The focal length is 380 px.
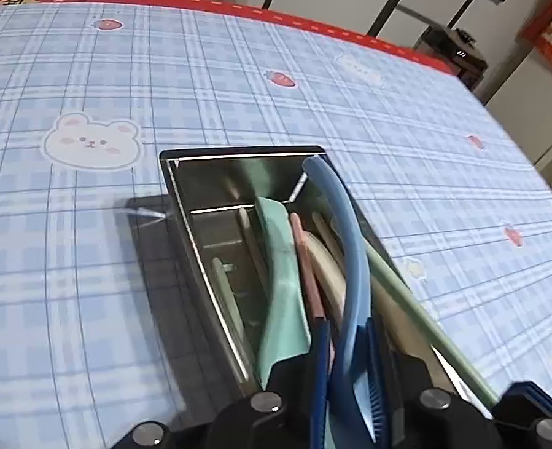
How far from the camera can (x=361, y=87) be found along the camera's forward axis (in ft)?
1.283

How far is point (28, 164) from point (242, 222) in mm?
137

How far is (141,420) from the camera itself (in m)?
0.135

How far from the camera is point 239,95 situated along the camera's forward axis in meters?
0.297

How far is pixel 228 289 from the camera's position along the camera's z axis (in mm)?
187

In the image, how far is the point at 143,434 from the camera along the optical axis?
0.069m

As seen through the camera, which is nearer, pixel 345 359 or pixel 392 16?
pixel 345 359

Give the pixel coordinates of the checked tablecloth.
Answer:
[8, 210]

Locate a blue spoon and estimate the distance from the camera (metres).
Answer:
(351, 245), 0.131 metres

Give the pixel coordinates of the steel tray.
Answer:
(199, 210)

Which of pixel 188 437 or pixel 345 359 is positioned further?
pixel 345 359

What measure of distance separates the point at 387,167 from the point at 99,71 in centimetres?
25.2

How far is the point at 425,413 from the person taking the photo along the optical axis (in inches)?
2.72

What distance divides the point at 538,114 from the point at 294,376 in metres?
1.850

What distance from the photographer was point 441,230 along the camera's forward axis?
28.1cm

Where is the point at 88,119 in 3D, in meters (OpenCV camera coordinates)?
(-0.128, -0.069, 0.224)

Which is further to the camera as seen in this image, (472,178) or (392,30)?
(392,30)

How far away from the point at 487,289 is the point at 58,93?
0.356m

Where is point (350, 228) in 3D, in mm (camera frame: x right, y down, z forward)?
(27, 1, 136)

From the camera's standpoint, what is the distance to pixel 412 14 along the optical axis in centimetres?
128.4
